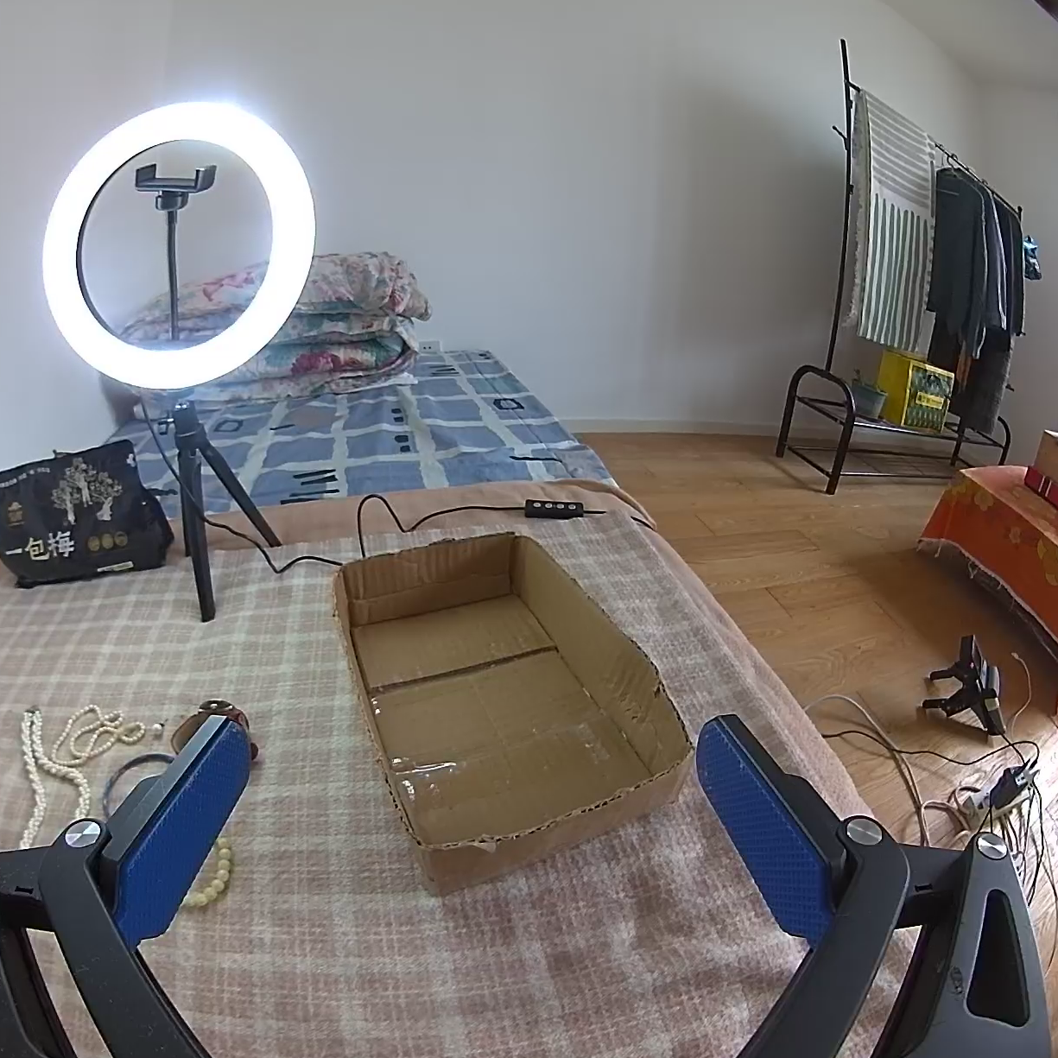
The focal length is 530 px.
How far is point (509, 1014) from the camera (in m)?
0.19
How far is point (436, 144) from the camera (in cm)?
120.6
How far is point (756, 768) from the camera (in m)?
0.08
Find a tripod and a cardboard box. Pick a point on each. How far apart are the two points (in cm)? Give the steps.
Tripod: at (189, 433), depth ~ 43.3 cm
Cardboard box: at (525, 730), depth ~ 34.8 cm
Difference in the image plane ~ 37.9 cm
Depth difference = 43.3 - 34.8 = 8.5 cm
Straight-line distance = sqrt(difference in the image plane**2 + depth difference**2) = sqrt(37.9**2 + 8.5**2) = 38.8 cm
